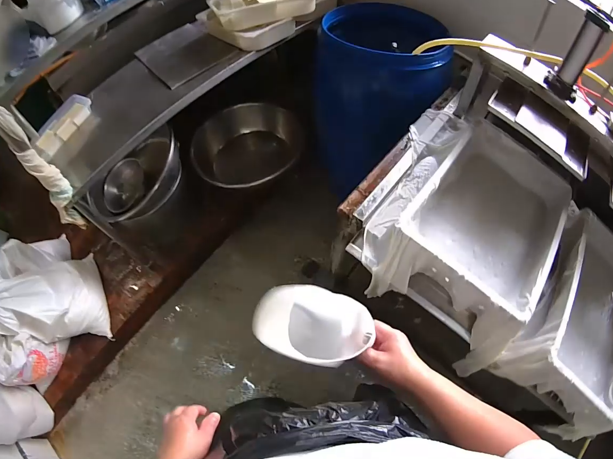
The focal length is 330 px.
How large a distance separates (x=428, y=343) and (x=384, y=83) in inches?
48.52

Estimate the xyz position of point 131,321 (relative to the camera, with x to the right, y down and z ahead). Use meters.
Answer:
(-0.883, 0.451, 1.438)

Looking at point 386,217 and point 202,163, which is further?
point 202,163

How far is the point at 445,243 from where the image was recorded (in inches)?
28.94

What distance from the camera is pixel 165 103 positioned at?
3.395 ft

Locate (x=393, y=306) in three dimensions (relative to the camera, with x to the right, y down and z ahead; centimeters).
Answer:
(41.7, 36.3, 148.9)

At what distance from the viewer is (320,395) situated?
1.29 metres

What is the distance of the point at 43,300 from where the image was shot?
3.487ft

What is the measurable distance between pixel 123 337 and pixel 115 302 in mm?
195

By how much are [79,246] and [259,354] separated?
1218mm

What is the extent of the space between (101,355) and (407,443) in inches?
65.75

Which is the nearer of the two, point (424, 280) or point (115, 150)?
point (424, 280)

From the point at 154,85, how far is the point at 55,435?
193.2 centimetres

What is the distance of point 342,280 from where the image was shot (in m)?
1.30

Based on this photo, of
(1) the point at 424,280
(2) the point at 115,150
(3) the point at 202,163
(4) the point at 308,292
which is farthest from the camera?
(3) the point at 202,163

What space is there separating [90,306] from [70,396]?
0.59 meters

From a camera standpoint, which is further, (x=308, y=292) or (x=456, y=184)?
(x=456, y=184)

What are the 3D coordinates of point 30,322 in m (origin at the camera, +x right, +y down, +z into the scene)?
(-1.227, 0.380, 1.021)

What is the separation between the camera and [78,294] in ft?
4.10

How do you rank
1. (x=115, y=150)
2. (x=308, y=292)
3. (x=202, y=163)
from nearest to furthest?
1. (x=308, y=292)
2. (x=115, y=150)
3. (x=202, y=163)

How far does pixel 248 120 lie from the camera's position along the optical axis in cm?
168.0

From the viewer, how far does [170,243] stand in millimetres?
1525

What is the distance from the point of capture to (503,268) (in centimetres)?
72.2
